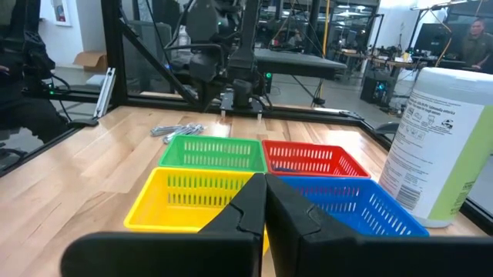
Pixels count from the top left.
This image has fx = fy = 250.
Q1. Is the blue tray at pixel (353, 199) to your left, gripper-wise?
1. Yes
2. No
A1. 2. No

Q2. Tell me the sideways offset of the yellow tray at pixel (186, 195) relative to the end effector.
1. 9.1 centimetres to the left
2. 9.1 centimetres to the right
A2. 1. 9.1 centimetres to the left

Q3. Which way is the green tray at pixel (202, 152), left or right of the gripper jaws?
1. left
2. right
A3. 1. left

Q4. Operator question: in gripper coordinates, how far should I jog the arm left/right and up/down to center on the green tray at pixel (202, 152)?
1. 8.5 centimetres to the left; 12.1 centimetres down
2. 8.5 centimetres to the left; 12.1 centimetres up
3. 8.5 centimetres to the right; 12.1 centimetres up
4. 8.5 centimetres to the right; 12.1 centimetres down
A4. 1. 8.5 centimetres to the left; 12.1 centimetres down

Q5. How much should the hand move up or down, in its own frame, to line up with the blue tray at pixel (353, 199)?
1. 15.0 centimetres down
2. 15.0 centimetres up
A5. 1. 15.0 centimetres down

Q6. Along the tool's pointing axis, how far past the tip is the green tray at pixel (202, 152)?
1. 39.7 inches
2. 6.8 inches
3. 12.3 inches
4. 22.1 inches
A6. 3. 12.3 inches

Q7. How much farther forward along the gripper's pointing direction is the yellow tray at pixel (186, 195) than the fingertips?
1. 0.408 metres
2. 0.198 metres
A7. 2. 0.198 metres

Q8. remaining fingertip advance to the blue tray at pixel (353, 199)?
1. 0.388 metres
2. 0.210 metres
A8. 2. 0.210 metres

